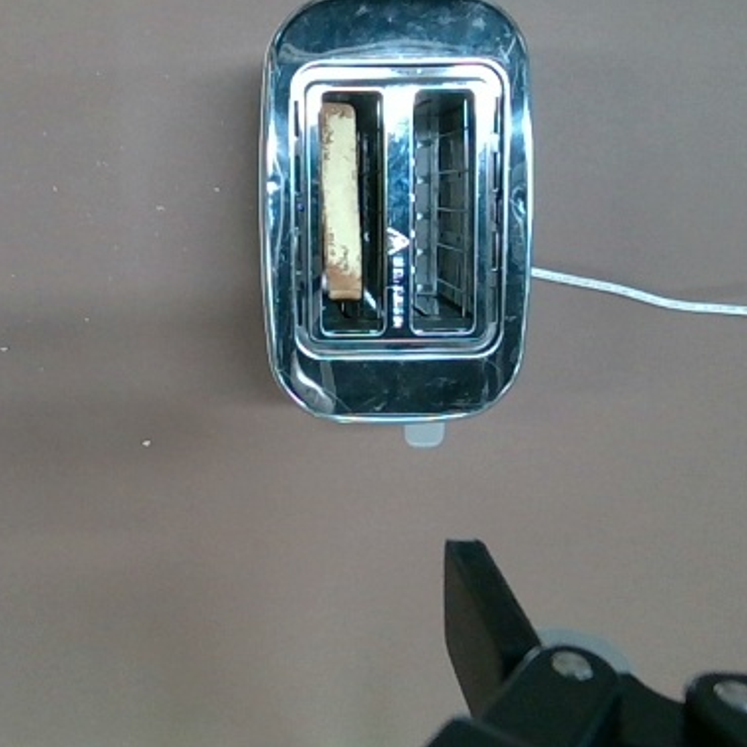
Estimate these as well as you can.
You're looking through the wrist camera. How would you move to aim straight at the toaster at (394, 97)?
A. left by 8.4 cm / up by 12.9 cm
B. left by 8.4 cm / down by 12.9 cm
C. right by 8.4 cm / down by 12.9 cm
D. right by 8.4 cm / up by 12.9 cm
D. right by 8.4 cm / up by 12.9 cm

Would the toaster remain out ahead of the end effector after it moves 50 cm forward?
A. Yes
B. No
B. No

